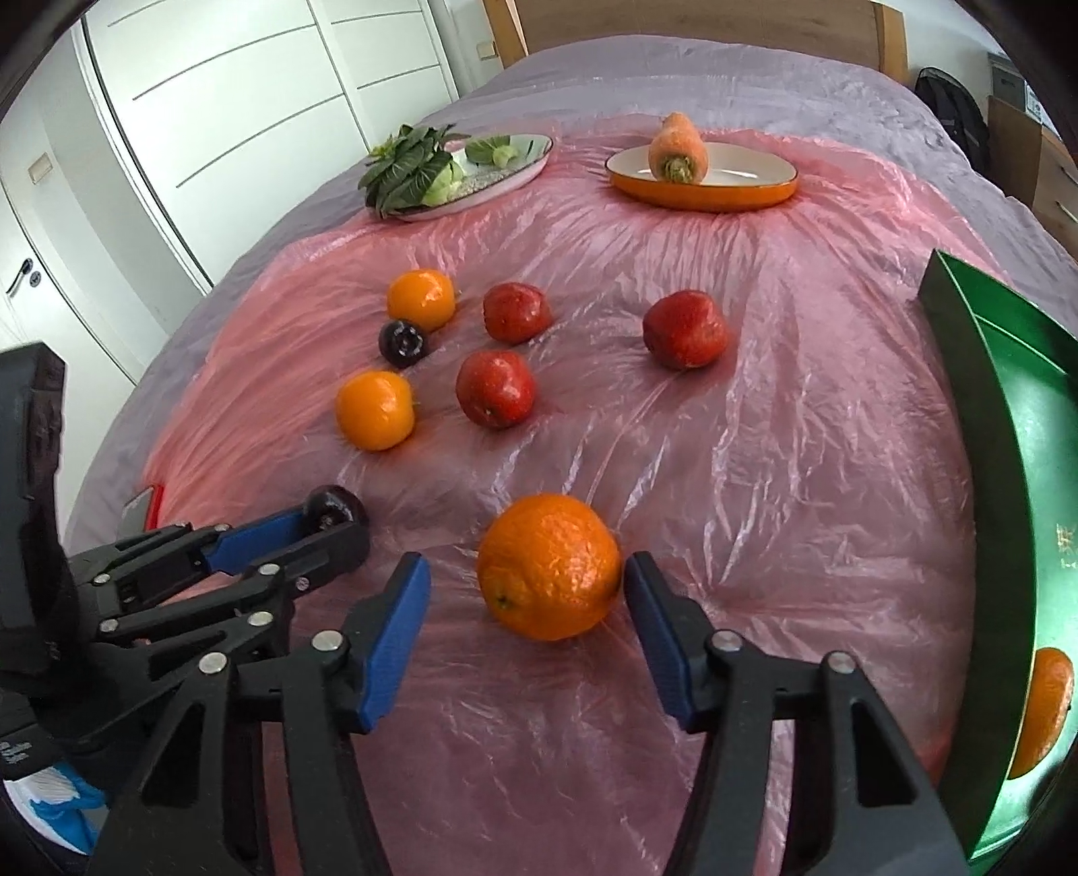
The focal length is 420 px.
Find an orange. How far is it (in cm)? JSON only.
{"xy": [548, 567], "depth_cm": 10.5}
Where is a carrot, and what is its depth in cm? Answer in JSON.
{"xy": [679, 153], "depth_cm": 23.2}
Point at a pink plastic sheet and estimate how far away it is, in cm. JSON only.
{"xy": [795, 482], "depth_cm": 11.5}
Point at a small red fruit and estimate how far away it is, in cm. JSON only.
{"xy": [686, 333], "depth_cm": 14.3}
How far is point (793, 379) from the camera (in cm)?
13.5
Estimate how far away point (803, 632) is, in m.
0.091
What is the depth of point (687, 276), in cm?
18.7
